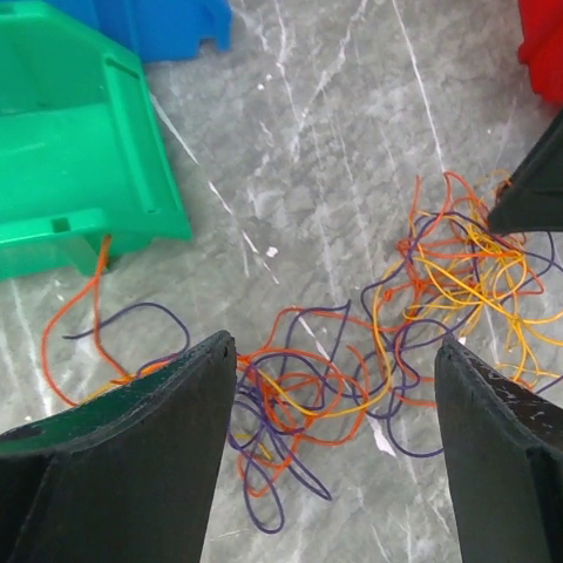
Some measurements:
How far do the fingertips need to slide left or right to match up with the green plastic bin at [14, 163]? Answer: Maybe 19.8 centimeters to the left.
Along the gripper's forward direction, how far do the fingertips have left to the green plastic bin? Answer: 16.0 centimeters.
